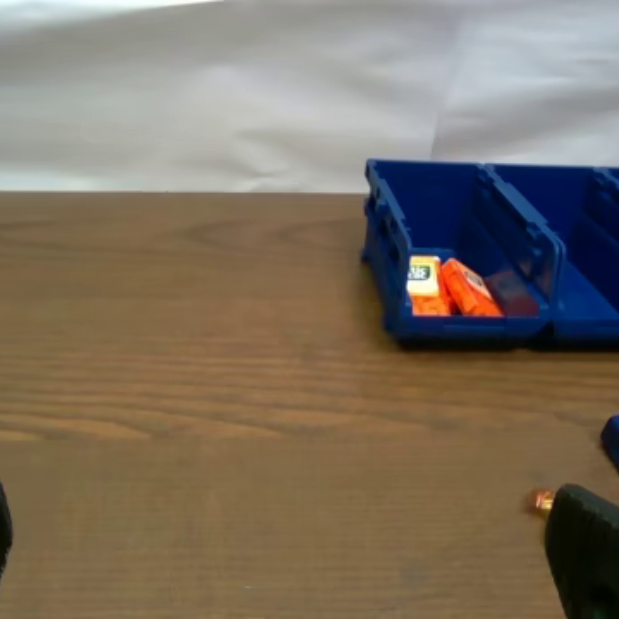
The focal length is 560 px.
left or right of the gripper, the orange packs at [447, 286]?
Right

Compute the distance along the gripper's forward axis from the finger tips to the orange packs at [447, 286].
Approximately 12.0 inches

